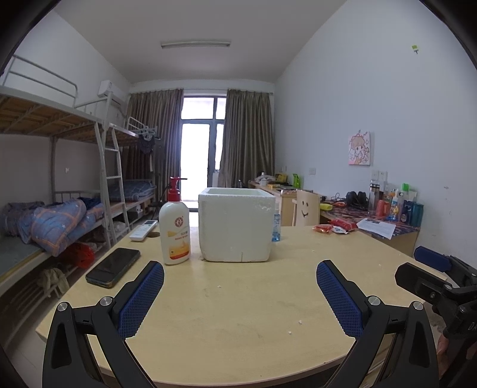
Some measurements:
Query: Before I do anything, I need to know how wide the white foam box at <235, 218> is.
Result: ~17.0 centimeters
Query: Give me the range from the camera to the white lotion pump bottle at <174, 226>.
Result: ~38.4 centimeters
